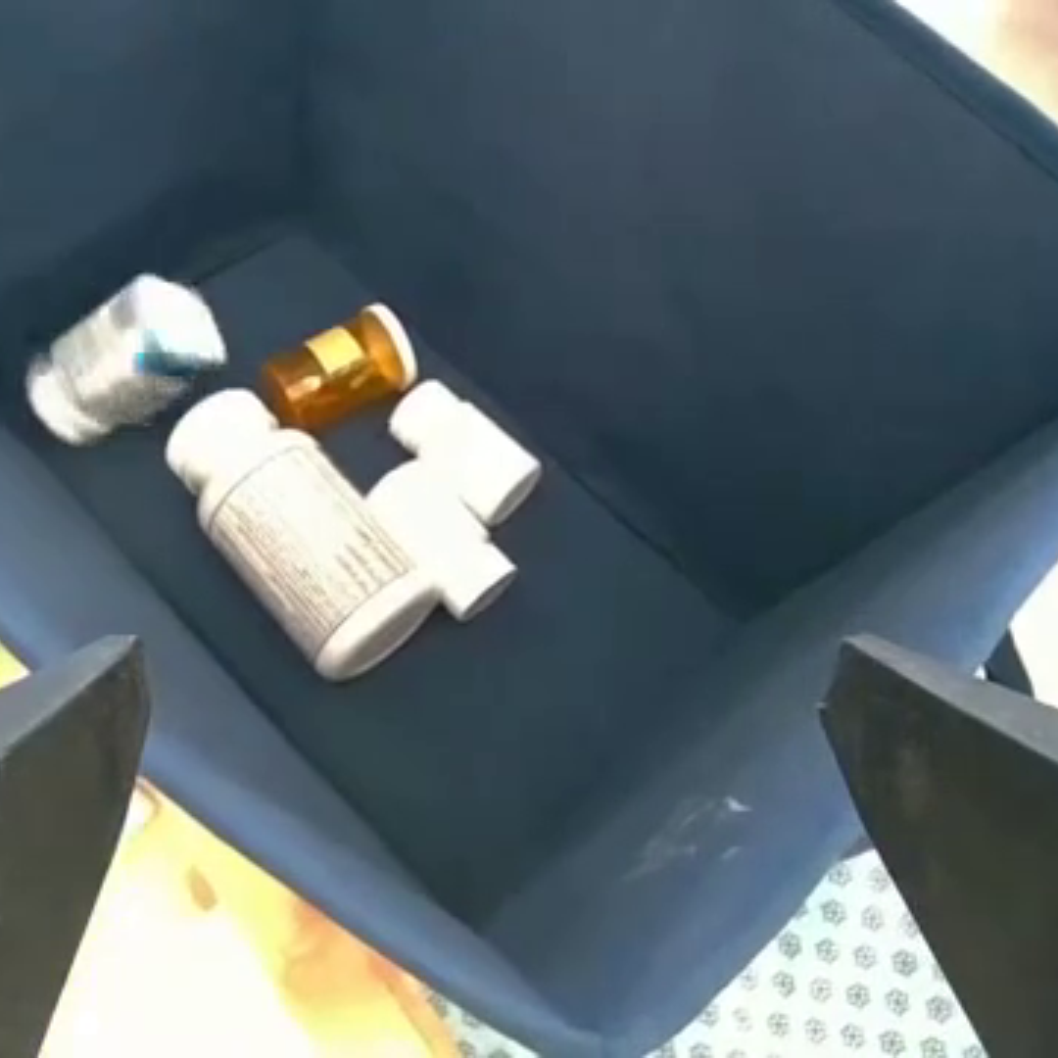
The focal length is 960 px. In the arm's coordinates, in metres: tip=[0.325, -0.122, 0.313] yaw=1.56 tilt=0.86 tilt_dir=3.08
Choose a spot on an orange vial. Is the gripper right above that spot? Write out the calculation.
Orange vial: pixel (339, 360)
Where the gripper would land: (400, 946)
Error right in the image ≈ -0.036 m
Error up in the image ≈ 0.259 m
Image right, in the arm's axes = (cos(yaw), sin(yaw)) = (cos(1.56), sin(1.56)) = (0.011, 1.000)
Image up, in the arm's axes = (-sin(yaw), cos(yaw)) = (-1.000, 0.011)
Move = error right × image right + error up × image up = -0.036 × (0.011, 1.000) + 0.259 × (-1.000, 0.011) = (-0.259, -0.033) m
Target = tip + move = (0.325, -0.122) + (-0.259, -0.033) = (0.066, -0.155) m
Distance to move = √((-0.259)² + (-0.033)²) = 0.261 m
Lined up (within 0.02 m)? 0.261 ≥ 0.02, so no
